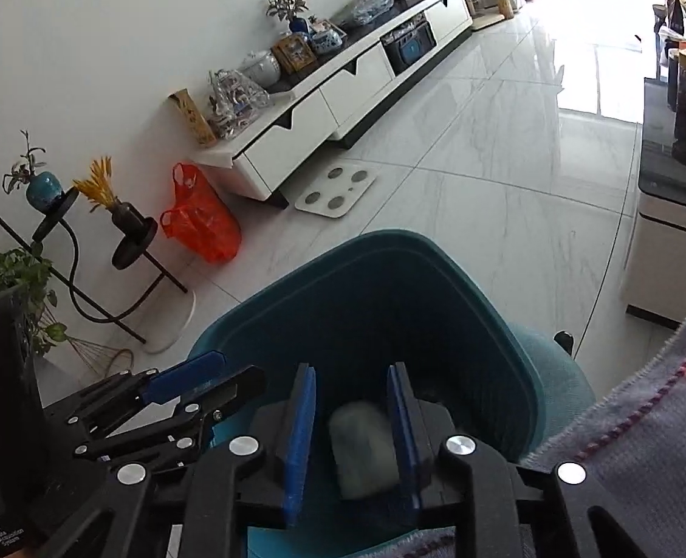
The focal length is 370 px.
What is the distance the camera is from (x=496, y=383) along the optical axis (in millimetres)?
192

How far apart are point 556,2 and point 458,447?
3.579 m

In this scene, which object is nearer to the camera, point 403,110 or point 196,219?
point 196,219

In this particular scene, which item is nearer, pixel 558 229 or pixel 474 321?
pixel 474 321

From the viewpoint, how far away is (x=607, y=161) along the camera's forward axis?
1.029 m

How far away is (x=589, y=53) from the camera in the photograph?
148.9cm

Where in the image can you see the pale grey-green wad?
(363, 448)

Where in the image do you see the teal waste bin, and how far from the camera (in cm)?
(474, 299), 20.0 cm

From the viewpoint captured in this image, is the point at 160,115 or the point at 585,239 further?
the point at 160,115

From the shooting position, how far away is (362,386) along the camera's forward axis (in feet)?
1.031

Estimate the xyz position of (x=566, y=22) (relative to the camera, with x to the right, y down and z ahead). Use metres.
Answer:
(1.574, -1.819, 1.811)

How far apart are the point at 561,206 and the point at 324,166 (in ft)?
3.436

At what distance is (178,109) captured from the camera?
1.388 meters

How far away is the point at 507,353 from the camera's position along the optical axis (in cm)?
17.5

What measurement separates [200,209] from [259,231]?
0.902 ft

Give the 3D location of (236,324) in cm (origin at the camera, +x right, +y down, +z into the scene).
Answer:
(-7.9, 3.4, 26.9)

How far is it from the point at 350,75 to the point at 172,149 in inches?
33.90

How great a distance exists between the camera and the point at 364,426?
0.281 meters

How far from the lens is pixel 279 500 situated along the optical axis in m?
0.065
